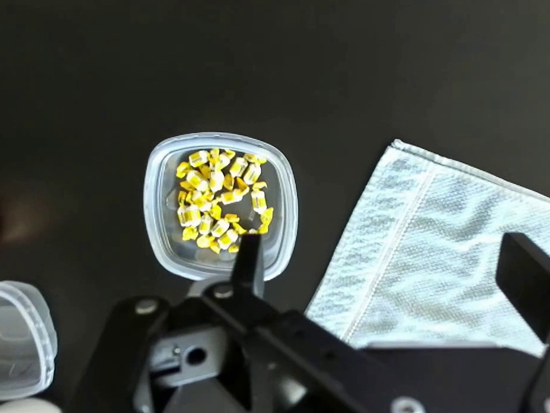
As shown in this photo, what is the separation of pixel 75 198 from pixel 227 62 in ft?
0.86

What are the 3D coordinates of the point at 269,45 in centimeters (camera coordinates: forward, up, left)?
(47.8, 17.6, 0.6)

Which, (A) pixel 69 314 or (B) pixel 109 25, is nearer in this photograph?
(B) pixel 109 25

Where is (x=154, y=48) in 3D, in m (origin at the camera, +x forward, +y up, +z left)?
(0.500, 0.178, 0.134)

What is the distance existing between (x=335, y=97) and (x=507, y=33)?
18.8 centimetres

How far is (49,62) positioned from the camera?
525mm

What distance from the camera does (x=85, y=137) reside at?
1.782 feet

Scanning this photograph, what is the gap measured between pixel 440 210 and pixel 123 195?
0.39m

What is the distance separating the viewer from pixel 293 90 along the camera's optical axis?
1.595 ft

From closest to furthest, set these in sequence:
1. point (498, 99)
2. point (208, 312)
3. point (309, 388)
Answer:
point (309, 388) < point (208, 312) < point (498, 99)

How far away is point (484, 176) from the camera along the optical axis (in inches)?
18.89

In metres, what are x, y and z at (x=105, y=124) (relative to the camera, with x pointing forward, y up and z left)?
(0.534, 0.097, 0.202)

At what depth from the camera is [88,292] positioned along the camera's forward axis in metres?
0.61

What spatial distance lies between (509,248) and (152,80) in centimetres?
45.4

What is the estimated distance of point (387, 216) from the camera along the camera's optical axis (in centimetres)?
50.3

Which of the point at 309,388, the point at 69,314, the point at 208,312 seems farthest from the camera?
the point at 69,314

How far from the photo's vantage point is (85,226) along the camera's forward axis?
22.78 inches

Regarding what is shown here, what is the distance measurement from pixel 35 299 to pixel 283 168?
41.9 centimetres

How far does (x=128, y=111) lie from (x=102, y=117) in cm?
3.5

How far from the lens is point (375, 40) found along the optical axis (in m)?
0.46

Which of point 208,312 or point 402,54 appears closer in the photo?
point 208,312

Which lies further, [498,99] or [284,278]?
[284,278]

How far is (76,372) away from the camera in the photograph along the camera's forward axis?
667mm
